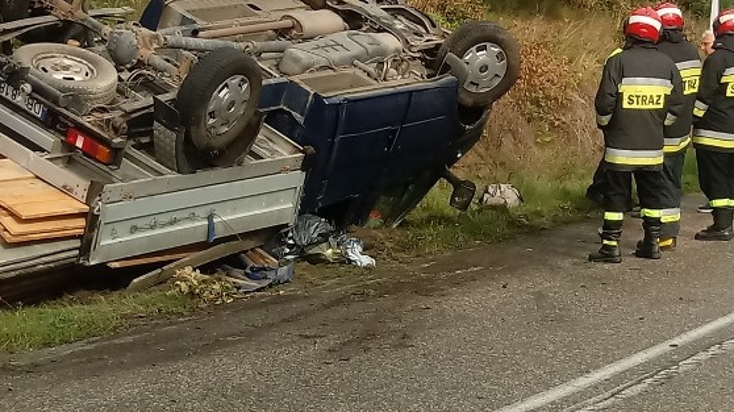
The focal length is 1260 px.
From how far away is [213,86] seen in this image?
7.23 meters

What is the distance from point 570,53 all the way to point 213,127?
9.29 meters

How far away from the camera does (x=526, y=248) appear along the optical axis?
937 cm

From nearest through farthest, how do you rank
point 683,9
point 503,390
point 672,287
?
point 503,390 → point 672,287 → point 683,9

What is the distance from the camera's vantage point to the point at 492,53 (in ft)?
31.0

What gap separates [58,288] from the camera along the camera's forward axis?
7164 mm

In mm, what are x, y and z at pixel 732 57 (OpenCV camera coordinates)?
(2911, -1186, 10126)

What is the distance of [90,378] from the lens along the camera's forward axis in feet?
18.8

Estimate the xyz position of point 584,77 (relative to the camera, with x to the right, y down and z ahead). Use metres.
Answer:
(2.60, -1.54, 15.13)

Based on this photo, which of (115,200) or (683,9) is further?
(683,9)

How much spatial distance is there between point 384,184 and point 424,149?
390 mm

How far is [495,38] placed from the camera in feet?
31.0

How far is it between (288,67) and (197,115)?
4.73 feet

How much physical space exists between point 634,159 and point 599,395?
11.7 feet

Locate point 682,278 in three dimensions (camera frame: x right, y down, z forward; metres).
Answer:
(2.07, 0.47, 8.34)

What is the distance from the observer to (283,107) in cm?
806

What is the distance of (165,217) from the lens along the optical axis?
714 centimetres

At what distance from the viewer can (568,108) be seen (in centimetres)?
1401

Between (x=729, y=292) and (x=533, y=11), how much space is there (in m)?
10.3

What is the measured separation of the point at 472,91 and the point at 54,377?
15.0ft

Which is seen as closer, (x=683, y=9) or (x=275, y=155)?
(x=275, y=155)

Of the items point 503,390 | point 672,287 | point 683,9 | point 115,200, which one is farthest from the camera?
point 683,9

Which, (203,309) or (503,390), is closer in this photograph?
(503,390)
